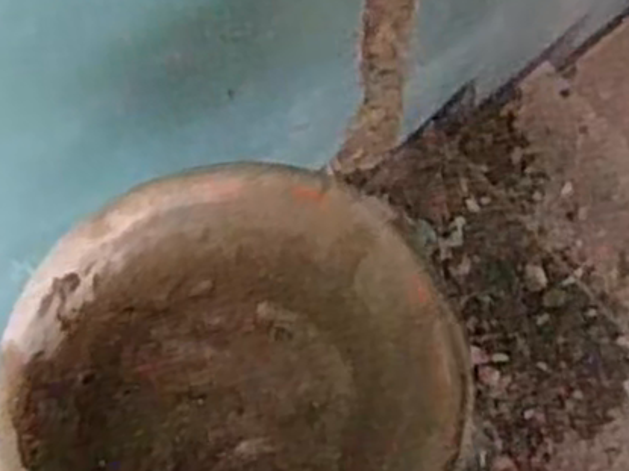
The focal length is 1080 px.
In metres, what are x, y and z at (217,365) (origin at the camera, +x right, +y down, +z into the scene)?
(-0.065, 0.087, 0.738)

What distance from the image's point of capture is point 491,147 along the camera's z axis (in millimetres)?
1755

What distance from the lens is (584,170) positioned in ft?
5.712

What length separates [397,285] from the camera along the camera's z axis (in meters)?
0.635

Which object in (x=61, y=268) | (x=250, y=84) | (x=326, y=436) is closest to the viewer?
(x=61, y=268)

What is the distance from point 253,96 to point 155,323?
0.271 m

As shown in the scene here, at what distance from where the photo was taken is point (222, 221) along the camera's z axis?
0.655 metres

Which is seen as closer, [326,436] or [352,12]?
[326,436]

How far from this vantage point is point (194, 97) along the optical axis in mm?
850

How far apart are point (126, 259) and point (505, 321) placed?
3.109 ft

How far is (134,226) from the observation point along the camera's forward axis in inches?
24.11

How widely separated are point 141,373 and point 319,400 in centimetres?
11.9

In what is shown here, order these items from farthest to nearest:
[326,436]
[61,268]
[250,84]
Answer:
[250,84] > [326,436] > [61,268]

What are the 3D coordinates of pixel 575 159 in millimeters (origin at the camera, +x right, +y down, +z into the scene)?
(428, -124, 1744)

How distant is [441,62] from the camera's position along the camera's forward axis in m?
1.302

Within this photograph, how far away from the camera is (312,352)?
0.734 m

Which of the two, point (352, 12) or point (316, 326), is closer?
point (316, 326)

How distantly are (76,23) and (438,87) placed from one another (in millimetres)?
800

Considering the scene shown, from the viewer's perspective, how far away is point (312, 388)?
0.729 m

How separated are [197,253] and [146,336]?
9.4cm

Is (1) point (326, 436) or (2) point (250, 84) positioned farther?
(2) point (250, 84)

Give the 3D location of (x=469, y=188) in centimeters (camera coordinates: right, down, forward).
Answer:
(21.8, -6.6, 150.7)

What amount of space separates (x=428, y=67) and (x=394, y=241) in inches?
26.91
